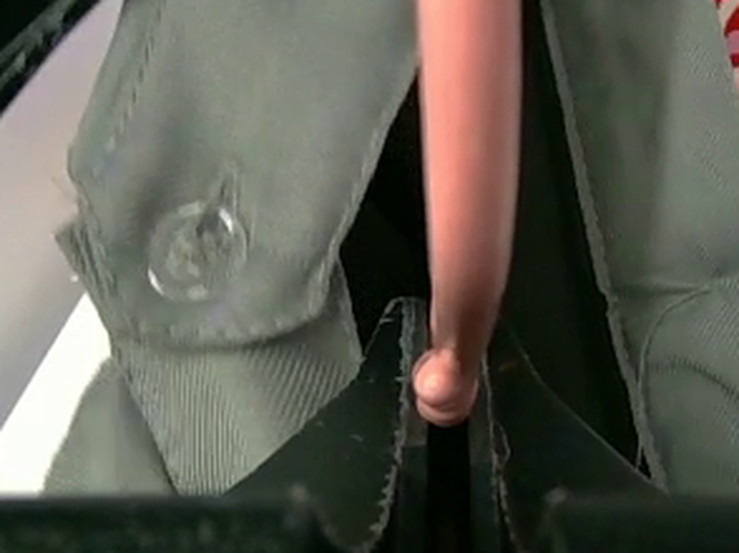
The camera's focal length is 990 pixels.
Is the point at <689, 290> nearer the camera than the point at <345, 81> is? Answer yes or no.
No.

Could you estimate how far the spot near <652, 81> is from the camera (centimetres)?
19.4 cm.

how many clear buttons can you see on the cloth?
there's one clear button on the cloth.

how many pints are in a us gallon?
8 pints

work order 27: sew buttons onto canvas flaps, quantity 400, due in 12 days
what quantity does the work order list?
the work order lists a quantity of 400.

what is distance of the point at <503, 516> to the camera
In centimetres, please.
7.4 cm.

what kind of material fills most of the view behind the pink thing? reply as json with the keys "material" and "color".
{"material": "fabric", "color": "grey-green"}

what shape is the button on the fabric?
round, like a disc

Measure the spot near <652, 81> to the point at <360, 468>, straight line. In centimetres, please.
13.5 cm.

